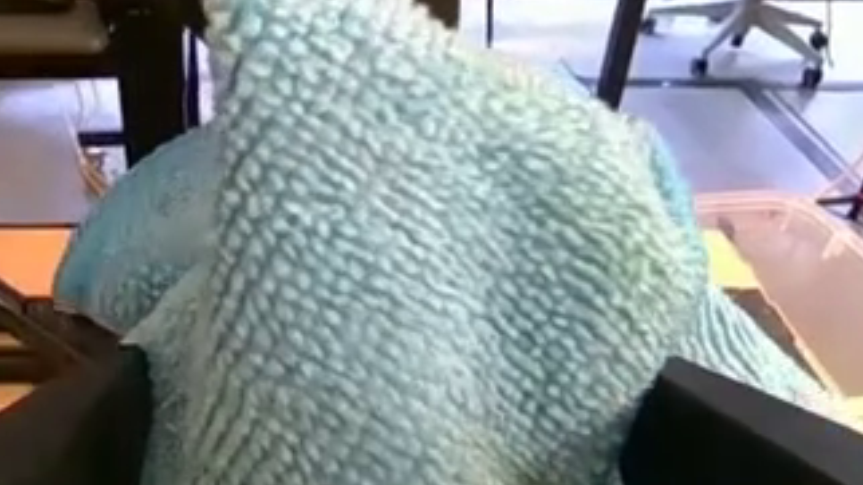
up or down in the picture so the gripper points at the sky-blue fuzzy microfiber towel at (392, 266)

Up

